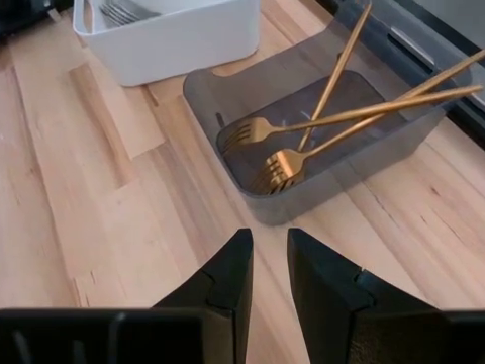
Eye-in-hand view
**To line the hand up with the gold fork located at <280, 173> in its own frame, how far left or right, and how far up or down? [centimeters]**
right by 2.1, down by 3.4

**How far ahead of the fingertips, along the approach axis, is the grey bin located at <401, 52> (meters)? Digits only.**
0.217

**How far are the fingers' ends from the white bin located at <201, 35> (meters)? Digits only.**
0.289

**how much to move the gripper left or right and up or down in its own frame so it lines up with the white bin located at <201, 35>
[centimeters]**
left by 5.4, up by 8.1

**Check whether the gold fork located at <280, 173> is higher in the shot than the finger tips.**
yes

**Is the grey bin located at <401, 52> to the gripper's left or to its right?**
right

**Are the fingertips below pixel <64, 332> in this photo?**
no

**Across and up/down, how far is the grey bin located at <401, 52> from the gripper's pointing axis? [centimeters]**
right by 13.0, up by 6.4

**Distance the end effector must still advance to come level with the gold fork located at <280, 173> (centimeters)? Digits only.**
17.0

